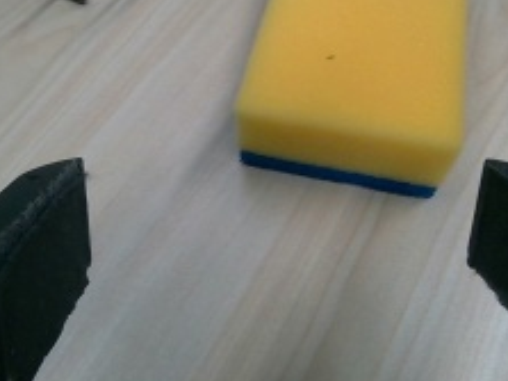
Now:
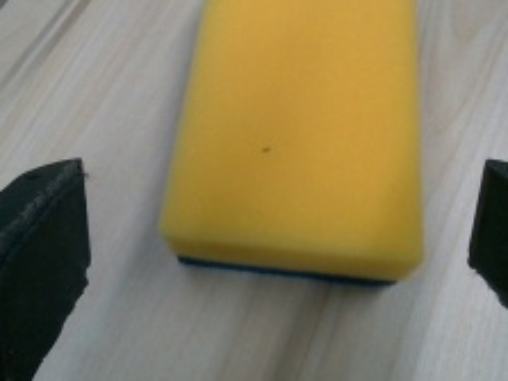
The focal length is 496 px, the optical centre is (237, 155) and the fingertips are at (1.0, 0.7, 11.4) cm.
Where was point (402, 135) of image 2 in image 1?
[449, 56]
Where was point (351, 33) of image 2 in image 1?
out of view
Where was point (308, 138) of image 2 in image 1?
[367, 52]
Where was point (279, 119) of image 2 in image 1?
[342, 37]
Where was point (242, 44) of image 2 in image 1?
out of view
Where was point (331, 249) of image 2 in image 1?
[380, 135]
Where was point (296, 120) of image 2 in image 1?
[357, 39]
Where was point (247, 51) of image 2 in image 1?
out of view
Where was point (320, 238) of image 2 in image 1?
[371, 125]
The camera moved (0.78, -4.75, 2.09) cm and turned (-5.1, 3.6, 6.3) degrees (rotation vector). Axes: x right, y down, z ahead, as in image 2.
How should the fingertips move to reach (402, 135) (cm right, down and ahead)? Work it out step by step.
Same point in image 1: (449, 56)
Lens distortion: small
Without the rotation = (449, 56) rotated by (5.1, -3.6, -6.3) degrees = (403, -9)
Shift in y = -9 - 135 = -144 px
Pixels from centre = -9 - 155 = -164 px
Depth = (focal length · move down - pixels from centre · move ahead) / shift = (496 · (-4.75) - (-164) · 2.09) / (-144) = (-2356 - (-342.76)) / (-144) = -2013.24 / (-144) = 14.0 cm
Right of the camera = (x - centre x) · depth / focal length = (402 - 237) · 14.0 / 496 = 4.7 cm
Down from the camera = (y - centre y) · depth / focal length = (135 - 155) · 14.0 / 496 = -0.6 cm
Offset = (right, down, depth) - fingertips = (4.7, -0.6, 14.0) - (1.0, 0.7, 11.4) = (3.7, -1.3, 2.6) cm
Between the fingers? no
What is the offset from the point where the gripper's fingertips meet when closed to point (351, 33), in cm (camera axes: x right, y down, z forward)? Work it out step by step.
Same point in image 1: out of view, so can't triangulate
Estimated depth ≈ 15.4 cm
Right of the camera = (x - centre x) · depth / focal length = (351 - 237) · 15.4 / 496 = 3.5 cm
Down from the camera = (y - centre y) · depth / focal length = (33 - 155) · 15.4 / 496 = -3.8 cm
Offset = (right, down, depth) - fingertips = (3.5, -3.8, 15.4) - (1.0, 0.7, 11.4) = (2.5, -4.5, 4.0) cm
Between the fingers? no
